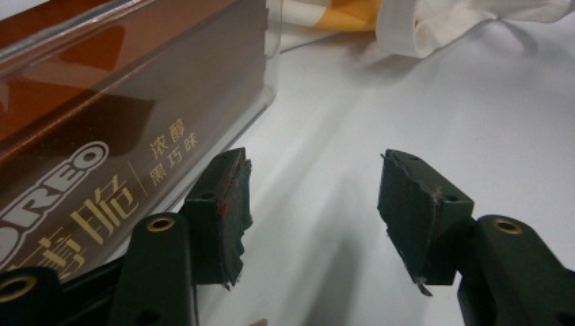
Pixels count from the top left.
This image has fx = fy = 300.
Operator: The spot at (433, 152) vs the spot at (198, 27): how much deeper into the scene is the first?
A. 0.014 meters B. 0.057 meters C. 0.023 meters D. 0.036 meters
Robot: B
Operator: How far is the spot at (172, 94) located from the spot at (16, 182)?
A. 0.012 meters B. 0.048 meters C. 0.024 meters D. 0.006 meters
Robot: B
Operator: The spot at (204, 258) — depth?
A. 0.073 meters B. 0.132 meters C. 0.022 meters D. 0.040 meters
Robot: A
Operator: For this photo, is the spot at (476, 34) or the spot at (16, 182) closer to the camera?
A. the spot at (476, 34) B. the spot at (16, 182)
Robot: B
